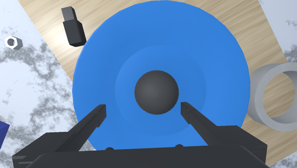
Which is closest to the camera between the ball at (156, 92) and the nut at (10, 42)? The ball, by the look of it.
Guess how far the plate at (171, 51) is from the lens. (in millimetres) It's roughly 191 millimetres from the lens.
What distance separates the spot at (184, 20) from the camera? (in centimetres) Looks like 17.4 centimetres.
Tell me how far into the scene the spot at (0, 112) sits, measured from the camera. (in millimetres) Roughly 197 millimetres from the viewpoint.
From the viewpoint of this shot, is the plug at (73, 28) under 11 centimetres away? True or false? False
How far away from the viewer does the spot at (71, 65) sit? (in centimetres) It's 19.2 centimetres away.
